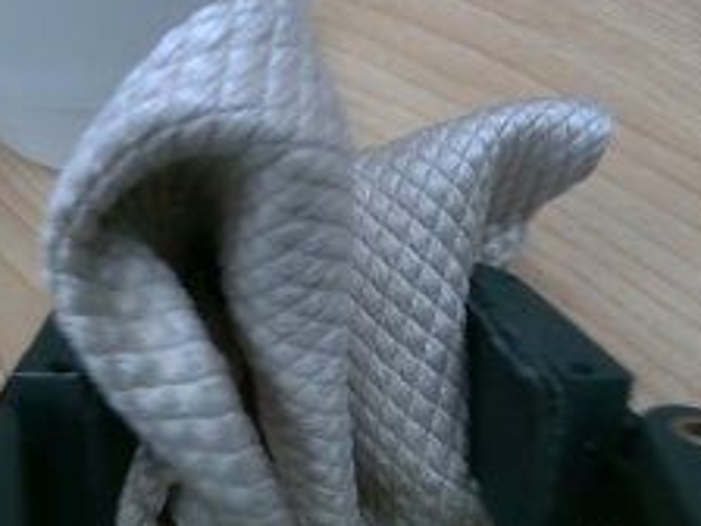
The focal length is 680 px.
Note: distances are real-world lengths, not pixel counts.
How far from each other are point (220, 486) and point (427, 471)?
0.087 ft

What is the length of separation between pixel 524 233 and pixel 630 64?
0.261 feet

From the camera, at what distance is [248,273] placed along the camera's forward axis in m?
0.07

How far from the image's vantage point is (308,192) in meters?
0.07

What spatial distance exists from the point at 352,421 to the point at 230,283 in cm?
2.6

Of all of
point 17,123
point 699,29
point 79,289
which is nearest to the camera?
point 79,289

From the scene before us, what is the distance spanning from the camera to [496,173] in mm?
90

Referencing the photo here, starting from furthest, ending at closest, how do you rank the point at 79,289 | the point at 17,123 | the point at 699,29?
the point at 699,29, the point at 17,123, the point at 79,289

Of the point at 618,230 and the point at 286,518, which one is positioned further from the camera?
the point at 618,230

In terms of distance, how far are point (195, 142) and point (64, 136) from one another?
0.245 feet

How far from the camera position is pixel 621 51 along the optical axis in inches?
6.52

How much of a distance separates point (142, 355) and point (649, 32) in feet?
0.49

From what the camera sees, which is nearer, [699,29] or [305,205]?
[305,205]

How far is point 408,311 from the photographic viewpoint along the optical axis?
0.272 feet

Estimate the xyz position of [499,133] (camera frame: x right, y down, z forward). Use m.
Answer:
(0.017, -0.016, 0.086)

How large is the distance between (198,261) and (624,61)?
126 mm

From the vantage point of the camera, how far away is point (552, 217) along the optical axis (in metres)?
0.14

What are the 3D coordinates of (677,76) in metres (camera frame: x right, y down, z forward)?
(0.070, -0.041, 0.163)

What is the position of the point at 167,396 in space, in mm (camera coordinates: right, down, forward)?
(-18, 13, 66)

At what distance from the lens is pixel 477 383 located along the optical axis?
3.31 inches

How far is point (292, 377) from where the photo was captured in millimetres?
73

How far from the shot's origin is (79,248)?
0.06 meters

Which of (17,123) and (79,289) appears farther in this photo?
(17,123)
